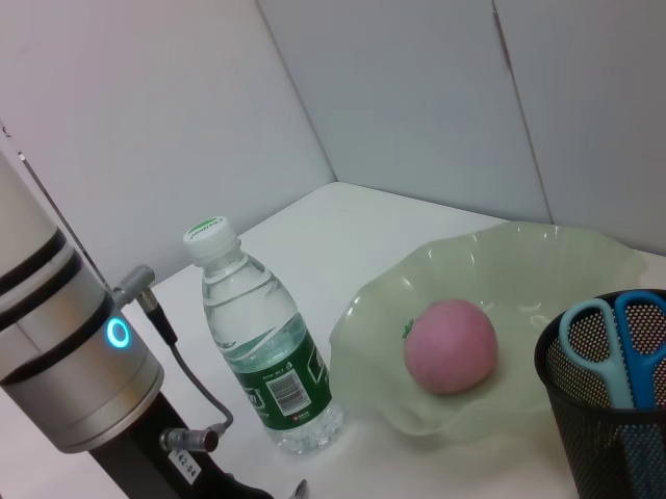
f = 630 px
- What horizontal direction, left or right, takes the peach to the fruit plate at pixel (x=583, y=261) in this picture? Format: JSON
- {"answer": "right"}
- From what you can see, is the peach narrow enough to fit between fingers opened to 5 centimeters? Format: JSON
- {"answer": false}
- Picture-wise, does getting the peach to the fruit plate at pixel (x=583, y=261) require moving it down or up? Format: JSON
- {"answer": "up"}
